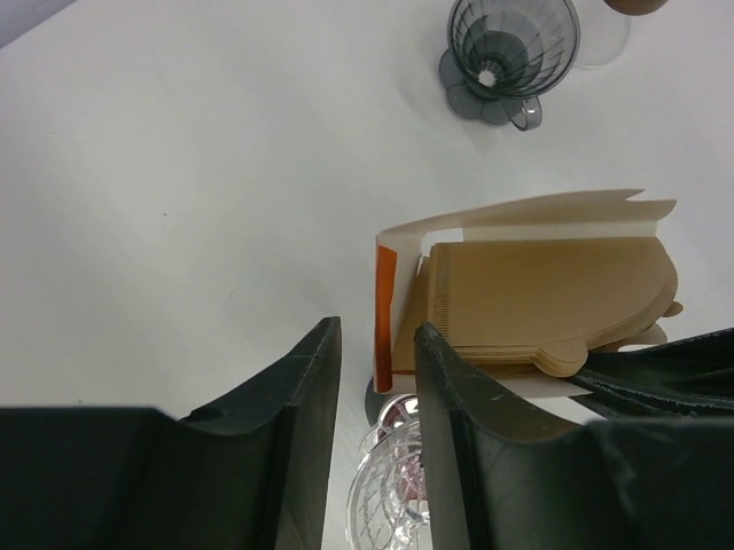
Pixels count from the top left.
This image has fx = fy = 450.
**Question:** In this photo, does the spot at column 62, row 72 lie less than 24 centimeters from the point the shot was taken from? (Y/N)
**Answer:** N

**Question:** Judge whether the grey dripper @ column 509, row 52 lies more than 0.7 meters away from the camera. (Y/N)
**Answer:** N

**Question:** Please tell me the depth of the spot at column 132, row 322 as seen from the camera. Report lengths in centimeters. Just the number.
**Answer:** 42.2

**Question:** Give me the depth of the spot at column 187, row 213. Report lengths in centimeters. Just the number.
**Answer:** 42.4

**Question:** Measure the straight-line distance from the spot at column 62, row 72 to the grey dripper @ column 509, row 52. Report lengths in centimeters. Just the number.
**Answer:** 42.3

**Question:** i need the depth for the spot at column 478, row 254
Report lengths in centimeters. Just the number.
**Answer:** 18.5

